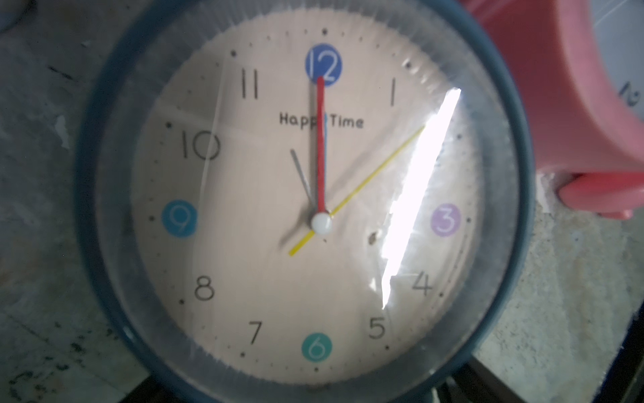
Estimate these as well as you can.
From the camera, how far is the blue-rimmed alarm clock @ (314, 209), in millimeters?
About 74 millimeters.
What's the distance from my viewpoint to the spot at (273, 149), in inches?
About 2.8 inches.
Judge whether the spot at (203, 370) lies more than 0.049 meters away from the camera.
Yes.
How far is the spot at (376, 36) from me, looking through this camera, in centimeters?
About 6.8 centimeters.
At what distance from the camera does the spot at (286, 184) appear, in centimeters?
About 7.3 centimeters.
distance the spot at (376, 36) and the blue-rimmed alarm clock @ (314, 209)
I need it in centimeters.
About 5.3 centimeters.
